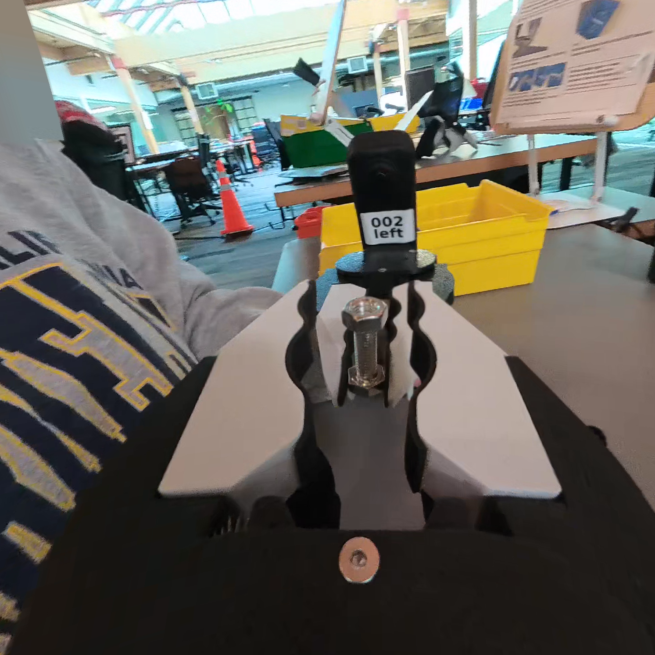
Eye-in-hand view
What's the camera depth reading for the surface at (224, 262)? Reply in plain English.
The image puts the surface at (224, 262) at a depth of 3078 mm.
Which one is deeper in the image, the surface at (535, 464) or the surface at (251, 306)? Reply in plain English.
When the surface at (251, 306) and the surface at (535, 464) are compared by camera distance, the farther is the surface at (251, 306).
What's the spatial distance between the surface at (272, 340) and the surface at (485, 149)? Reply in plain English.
The estimated distance from the surface at (485, 149) to the surface at (272, 340) is 960 mm.
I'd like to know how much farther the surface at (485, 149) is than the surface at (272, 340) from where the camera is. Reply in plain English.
Measured from the camera, the surface at (485, 149) sits behind the surface at (272, 340) by 736 mm.
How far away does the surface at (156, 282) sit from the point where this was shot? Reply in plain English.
From the viewpoint of this photo, the surface at (156, 282) is 357 mm away.
